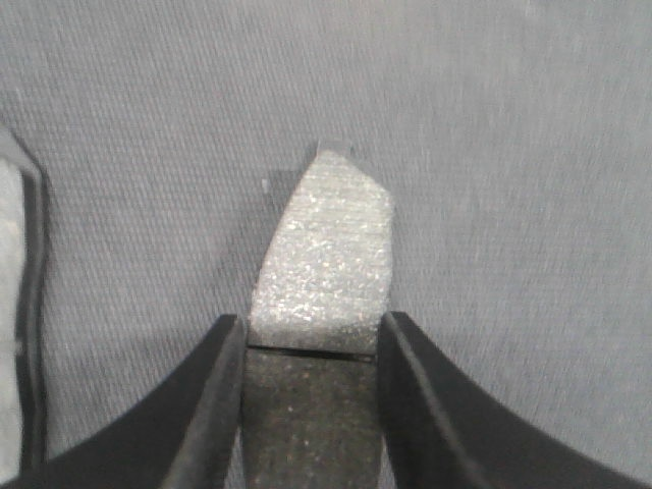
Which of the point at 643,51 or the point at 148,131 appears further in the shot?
the point at 643,51

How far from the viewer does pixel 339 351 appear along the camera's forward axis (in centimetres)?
11.7

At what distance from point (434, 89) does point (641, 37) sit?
8.1 centimetres

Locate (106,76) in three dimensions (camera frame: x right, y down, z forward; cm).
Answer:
(-5.9, -4.1, 14.4)

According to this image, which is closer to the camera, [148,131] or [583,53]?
[148,131]

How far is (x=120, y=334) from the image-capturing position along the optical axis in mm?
144

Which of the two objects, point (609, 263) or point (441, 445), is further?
point (609, 263)

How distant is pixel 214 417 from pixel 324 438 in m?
0.039

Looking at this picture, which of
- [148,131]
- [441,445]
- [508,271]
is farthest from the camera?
[508,271]

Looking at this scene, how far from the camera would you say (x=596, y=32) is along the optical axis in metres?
0.174

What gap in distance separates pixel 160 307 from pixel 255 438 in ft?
0.171

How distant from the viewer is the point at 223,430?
0.090 m

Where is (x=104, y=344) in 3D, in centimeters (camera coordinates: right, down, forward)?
(-5.9, 3.5, 14.4)

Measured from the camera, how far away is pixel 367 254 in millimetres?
132

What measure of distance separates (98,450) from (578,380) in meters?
0.159

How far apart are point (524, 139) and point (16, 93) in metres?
0.154

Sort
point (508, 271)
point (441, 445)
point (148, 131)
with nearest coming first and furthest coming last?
point (441, 445) → point (148, 131) → point (508, 271)

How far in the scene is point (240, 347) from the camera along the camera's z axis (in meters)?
0.109

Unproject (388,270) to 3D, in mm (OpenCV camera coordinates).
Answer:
(20, 12, 131)

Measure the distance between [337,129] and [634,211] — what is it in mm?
108

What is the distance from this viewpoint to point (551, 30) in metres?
0.171

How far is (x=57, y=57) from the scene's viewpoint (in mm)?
141

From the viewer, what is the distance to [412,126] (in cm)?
16.1
